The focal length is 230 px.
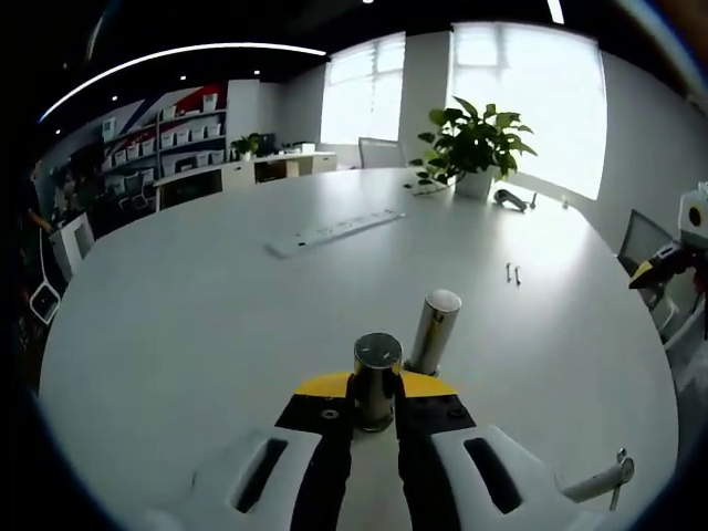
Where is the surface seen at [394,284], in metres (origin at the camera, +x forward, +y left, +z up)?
(0.248, -0.025, -0.015)

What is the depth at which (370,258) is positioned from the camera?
11.69 inches

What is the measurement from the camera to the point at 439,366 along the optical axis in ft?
0.519

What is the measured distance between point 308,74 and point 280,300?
5.072 meters

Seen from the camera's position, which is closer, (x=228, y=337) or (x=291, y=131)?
(x=228, y=337)

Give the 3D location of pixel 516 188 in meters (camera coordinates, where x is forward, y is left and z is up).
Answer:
(1.311, -0.996, 0.561)

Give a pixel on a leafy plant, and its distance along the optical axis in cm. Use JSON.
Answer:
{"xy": [470, 133], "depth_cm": 62.2}

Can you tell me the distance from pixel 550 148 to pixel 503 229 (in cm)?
205.3

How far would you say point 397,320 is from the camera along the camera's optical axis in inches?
7.93

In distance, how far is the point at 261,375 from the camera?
0.456 ft

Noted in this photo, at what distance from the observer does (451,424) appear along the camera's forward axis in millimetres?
65

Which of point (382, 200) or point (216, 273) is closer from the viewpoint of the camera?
point (216, 273)

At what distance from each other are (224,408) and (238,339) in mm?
65

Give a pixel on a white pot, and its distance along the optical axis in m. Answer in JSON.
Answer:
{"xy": [472, 184], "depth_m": 0.710}

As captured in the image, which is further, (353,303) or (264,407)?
(353,303)

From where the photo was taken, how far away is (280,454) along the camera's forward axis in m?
0.050

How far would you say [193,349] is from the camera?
0.145 m

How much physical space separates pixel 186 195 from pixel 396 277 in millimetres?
3837

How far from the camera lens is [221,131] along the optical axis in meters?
3.329
